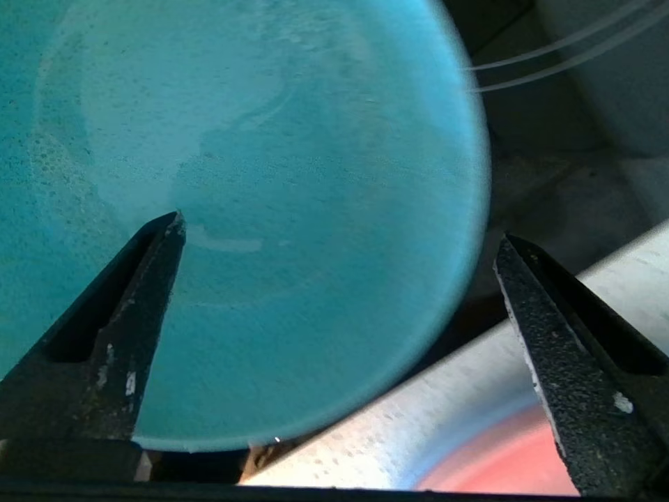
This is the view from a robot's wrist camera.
the teal bowl near 166,175 depth estimate	13.4 cm
pixel 563,60 depth (from camera)	13.5 cm
foreground pick, pixel 14,453 vs pixel 140,166	pixel 14,453
camera range to pixel 267,35	12.1 cm
viewer distance to pixel 189,126	13.0 cm
viewer distance to pixel 587,150	14.8 cm
